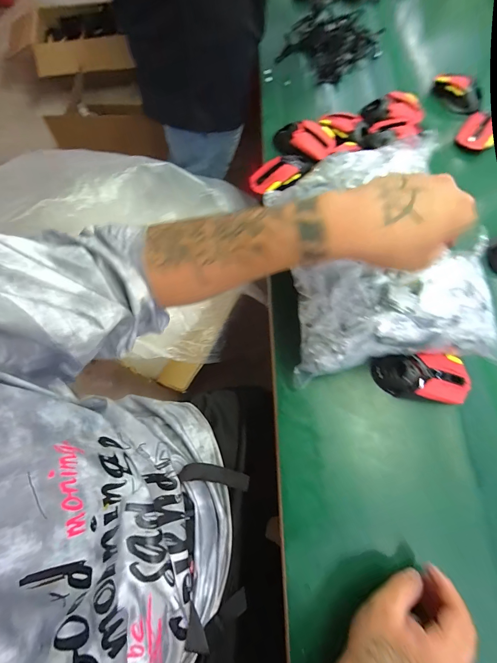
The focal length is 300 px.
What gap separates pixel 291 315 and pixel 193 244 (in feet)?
1.076

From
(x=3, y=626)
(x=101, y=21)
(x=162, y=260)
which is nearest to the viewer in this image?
(x=3, y=626)

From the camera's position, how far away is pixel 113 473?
0.255 m

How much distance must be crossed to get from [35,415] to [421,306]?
0.373m

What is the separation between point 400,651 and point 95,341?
0.385 metres

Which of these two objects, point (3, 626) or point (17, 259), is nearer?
point (3, 626)

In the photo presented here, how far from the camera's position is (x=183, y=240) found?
0.286m

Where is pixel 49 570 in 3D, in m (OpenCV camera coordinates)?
(-0.131, 0.158, 0.196)

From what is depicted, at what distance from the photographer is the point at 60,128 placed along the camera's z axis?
1.095 m

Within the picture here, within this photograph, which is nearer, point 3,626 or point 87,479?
point 3,626

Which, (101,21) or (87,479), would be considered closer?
(87,479)

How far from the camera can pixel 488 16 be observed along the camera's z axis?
0.904m

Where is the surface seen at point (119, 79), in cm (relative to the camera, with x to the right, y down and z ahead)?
(-67.0, -130.9, 154.5)

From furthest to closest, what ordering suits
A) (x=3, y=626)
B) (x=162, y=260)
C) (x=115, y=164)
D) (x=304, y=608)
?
1. (x=115, y=164)
2. (x=304, y=608)
3. (x=162, y=260)
4. (x=3, y=626)

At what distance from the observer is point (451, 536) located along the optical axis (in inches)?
14.34

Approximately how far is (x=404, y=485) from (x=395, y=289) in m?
0.249

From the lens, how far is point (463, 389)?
0.395 meters

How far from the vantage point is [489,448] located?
1.257ft

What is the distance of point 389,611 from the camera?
0.945 feet

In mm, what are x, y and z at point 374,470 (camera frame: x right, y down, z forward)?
(162, 178, 383)

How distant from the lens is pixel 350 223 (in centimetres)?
24.1

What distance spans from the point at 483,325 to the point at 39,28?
224.7 centimetres

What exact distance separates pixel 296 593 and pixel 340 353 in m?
0.287
